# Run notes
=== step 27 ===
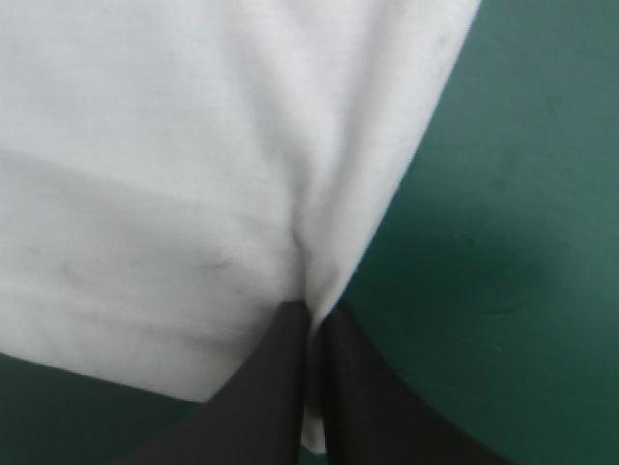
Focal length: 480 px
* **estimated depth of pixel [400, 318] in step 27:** 10.7 cm
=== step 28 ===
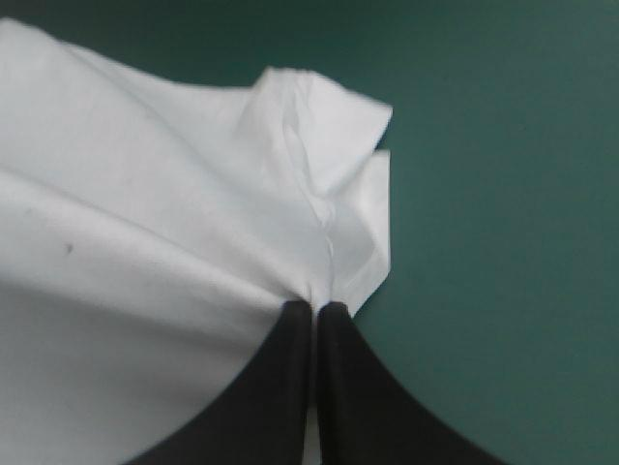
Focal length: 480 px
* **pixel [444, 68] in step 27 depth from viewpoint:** 9.1 cm
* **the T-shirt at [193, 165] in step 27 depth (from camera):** 10.1 cm
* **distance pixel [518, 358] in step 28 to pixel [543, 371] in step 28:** 1.5 cm
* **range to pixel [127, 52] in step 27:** 9.4 cm
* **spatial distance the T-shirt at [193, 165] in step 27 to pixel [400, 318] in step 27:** 5.6 cm
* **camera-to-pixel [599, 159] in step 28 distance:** 33.1 cm
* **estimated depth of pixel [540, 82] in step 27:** 8.8 cm
